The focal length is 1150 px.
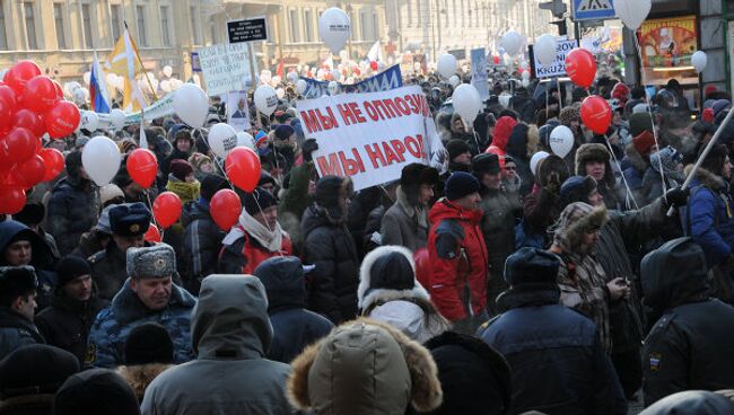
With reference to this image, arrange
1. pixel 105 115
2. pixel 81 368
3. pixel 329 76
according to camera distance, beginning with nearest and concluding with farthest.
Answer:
pixel 81 368 → pixel 105 115 → pixel 329 76

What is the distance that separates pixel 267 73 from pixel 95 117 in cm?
1427

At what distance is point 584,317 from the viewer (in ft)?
14.3

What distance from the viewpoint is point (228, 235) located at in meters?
7.14

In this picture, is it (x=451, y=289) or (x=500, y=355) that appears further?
(x=451, y=289)

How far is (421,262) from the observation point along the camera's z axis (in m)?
6.90

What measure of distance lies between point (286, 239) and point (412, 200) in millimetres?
864

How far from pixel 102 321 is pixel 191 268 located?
2.39m

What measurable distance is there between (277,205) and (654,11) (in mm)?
12361

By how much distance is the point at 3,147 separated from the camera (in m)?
6.96

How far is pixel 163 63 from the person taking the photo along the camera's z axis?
2039 inches

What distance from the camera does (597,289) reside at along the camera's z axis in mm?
5641

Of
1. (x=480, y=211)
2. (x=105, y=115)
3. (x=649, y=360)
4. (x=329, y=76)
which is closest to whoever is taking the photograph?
(x=649, y=360)

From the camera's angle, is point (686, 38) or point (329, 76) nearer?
point (686, 38)

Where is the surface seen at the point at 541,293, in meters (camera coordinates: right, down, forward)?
(0.66, 0.33, 4.38)

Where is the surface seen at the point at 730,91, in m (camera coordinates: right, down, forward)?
(5.85, -1.87, 18.56)

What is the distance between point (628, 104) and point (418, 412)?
1208 centimetres

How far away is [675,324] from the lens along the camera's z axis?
435 cm

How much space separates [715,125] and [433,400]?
28.5 ft

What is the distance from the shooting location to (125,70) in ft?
51.4

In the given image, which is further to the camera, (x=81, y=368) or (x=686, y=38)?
(x=686, y=38)

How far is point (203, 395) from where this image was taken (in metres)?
3.80

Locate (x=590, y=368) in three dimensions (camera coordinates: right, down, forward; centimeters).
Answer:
(83, 60, 429)
